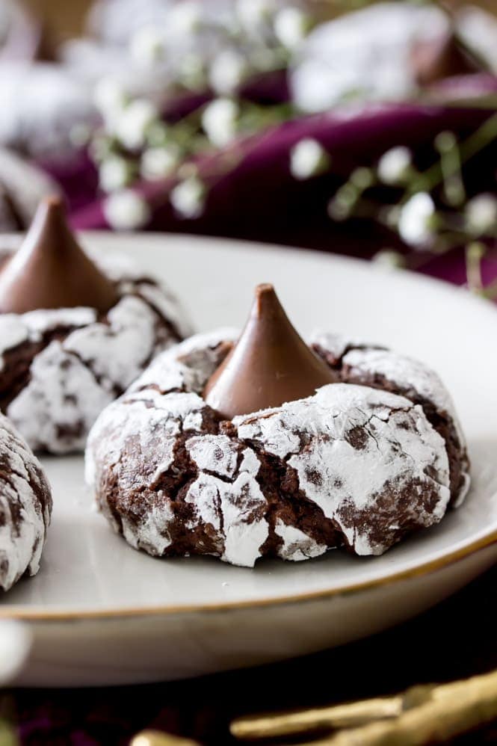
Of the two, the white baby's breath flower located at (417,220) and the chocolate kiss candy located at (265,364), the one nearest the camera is the chocolate kiss candy.
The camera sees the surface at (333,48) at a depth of 43 cm.
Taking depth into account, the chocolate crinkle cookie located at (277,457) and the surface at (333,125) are 16 cm apart.
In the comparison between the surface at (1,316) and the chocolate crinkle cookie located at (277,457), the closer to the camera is the chocolate crinkle cookie located at (277,457).
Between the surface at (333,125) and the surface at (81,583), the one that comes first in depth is the surface at (81,583).
